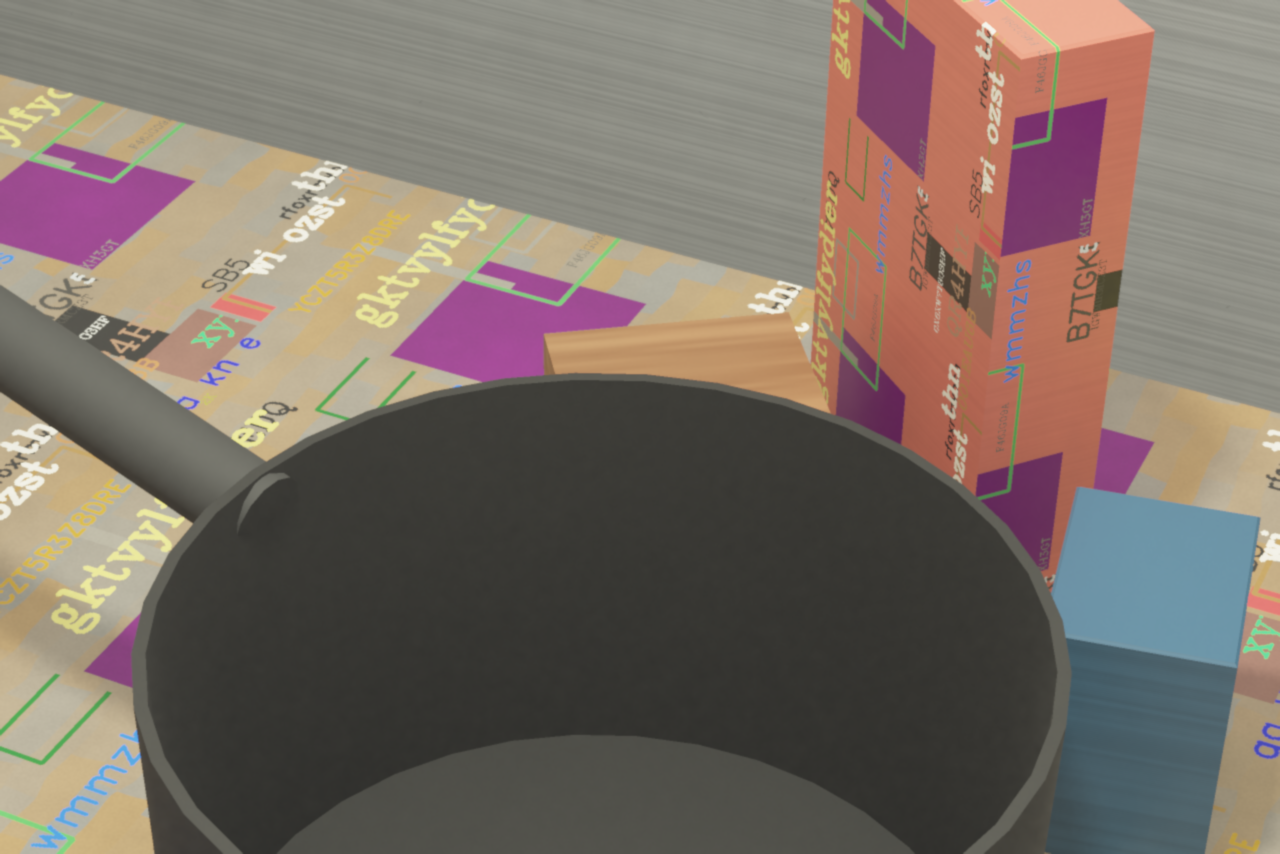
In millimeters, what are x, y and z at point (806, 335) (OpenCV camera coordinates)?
(53, -29, 936)

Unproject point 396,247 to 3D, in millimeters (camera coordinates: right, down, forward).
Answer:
(-80, -59, 974)

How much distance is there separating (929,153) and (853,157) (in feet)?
0.148

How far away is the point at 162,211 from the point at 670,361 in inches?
9.85

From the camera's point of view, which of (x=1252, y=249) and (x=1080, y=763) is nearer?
(x=1080, y=763)

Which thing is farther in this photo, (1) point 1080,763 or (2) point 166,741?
(1) point 1080,763

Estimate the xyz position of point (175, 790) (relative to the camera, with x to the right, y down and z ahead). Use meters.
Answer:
(-0.093, 0.073, 0.591)

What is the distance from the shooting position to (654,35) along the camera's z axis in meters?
1.161

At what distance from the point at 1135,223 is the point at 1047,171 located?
1.284 feet

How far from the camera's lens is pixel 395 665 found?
2.430 ft

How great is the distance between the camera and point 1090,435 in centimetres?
78.8

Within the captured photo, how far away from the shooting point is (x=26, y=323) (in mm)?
704

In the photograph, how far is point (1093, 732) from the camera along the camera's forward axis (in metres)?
0.719

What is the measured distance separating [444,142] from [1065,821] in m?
0.575

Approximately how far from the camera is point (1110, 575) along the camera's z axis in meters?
0.724

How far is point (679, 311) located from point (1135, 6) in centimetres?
23.3

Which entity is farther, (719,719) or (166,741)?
(719,719)

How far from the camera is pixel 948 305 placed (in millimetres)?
771

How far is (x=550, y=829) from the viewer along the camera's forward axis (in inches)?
29.30

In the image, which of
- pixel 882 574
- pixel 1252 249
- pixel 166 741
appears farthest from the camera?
pixel 1252 249

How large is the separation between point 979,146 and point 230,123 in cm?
60.9

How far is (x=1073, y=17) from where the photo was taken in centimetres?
72.3

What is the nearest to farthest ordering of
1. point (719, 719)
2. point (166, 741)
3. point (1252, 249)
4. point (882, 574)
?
point (166, 741) → point (882, 574) → point (719, 719) → point (1252, 249)
